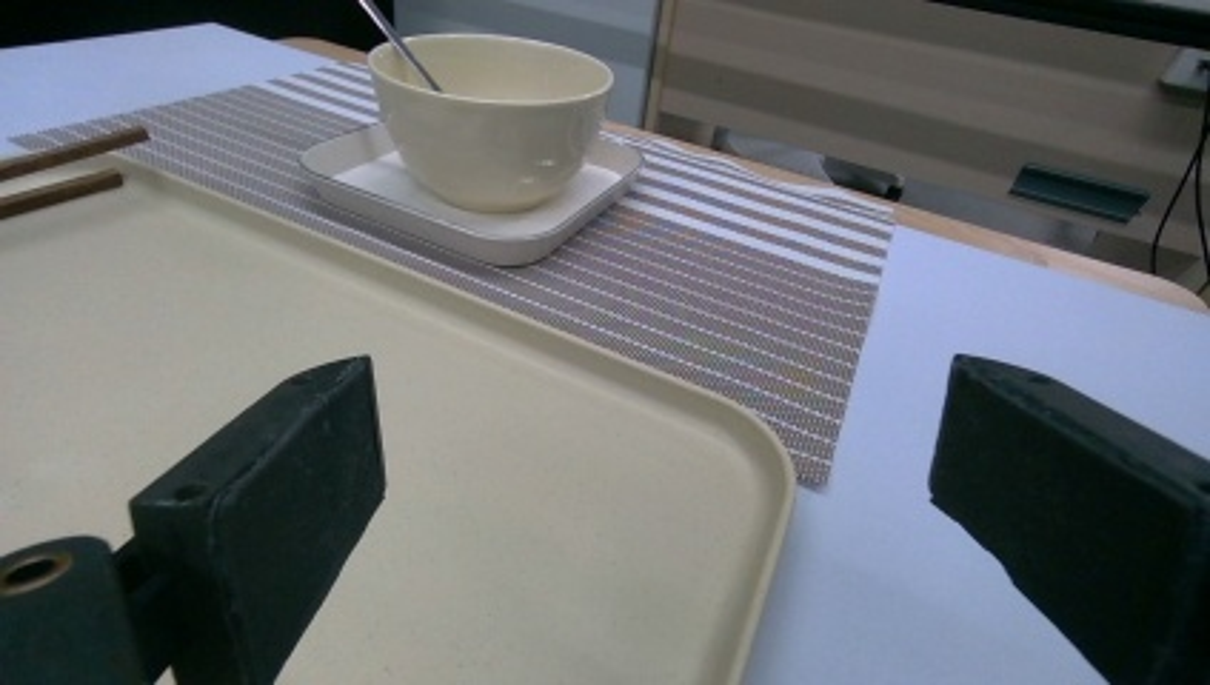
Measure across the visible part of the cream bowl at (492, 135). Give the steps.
Actual size ≈ 10.2 cm
Opposite edges: (383, 122), (600, 122)
Size in the image = 600 − 383 = 217 px
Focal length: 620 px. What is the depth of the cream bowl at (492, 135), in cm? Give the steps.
Distance = focal length × actual size / size in the image = 620 × 10.2 / 217 = 29.1 cm
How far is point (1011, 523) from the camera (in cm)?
7.6
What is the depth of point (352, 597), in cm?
15.3
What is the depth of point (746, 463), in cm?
20.2
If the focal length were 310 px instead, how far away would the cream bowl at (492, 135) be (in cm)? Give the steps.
Distance = focal length × actual size / size in the image = 310 × 10.2 / 217 = 14.6 cm
